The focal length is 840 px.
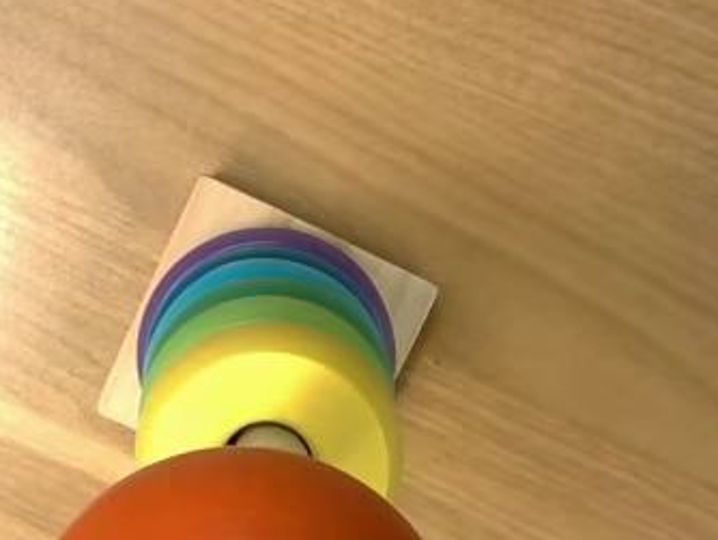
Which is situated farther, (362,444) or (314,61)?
(314,61)

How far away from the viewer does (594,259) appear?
29.4cm

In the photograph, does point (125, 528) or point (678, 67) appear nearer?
point (125, 528)

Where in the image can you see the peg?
(271, 444)

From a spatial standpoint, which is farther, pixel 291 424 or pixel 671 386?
pixel 671 386

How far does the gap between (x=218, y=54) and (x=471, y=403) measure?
145 mm

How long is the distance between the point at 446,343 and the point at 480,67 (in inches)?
3.57

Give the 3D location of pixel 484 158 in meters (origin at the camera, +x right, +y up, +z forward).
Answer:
(0.040, 0.036, 0.286)

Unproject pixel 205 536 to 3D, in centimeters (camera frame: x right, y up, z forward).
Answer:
(-1.4, -2.5, 7.4)

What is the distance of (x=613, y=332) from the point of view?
0.975 feet

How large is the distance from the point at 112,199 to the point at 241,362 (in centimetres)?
14.3

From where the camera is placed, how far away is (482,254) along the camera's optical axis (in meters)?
0.29

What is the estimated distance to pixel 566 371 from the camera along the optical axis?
0.973ft

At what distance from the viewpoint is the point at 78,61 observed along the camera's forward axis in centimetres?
26.6

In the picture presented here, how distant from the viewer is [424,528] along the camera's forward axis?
29.7 cm

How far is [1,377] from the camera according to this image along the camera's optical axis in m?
0.27

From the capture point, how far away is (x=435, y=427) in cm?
29.3

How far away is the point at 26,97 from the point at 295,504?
0.745 ft
